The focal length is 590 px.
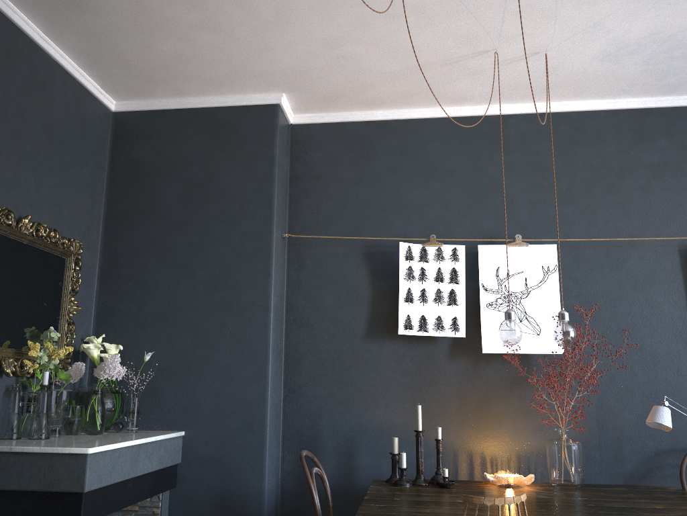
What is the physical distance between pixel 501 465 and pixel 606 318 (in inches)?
41.7

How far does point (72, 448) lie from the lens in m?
2.41

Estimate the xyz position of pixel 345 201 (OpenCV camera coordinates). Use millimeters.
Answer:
(15, -422, 3834)

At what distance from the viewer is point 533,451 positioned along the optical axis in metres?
3.40

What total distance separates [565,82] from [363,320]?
6.11 ft

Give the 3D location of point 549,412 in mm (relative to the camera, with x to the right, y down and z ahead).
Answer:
(1103, 775, 3190)

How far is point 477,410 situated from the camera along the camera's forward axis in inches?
137

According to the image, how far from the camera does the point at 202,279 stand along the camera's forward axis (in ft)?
11.6

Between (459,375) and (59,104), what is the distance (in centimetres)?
274

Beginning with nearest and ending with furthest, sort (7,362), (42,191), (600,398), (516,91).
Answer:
(7,362)
(42,191)
(600,398)
(516,91)

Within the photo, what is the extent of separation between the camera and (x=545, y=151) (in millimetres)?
3739

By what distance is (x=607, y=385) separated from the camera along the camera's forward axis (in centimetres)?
342

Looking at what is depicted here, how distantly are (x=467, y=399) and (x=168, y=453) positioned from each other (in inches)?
67.4

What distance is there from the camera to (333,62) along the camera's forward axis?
10.9 feet

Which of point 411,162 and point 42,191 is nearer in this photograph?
point 42,191

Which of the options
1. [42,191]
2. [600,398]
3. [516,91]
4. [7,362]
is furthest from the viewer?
[516,91]

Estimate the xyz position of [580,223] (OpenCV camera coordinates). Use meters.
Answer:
(1.44, -0.27, 3.62)

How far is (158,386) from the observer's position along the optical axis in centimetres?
344

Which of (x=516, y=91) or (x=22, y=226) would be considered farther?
(x=516, y=91)

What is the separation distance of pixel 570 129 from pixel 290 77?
5.83 feet

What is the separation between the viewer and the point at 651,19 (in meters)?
2.92

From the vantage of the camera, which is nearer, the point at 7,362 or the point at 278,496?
the point at 7,362

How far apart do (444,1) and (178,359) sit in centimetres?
238
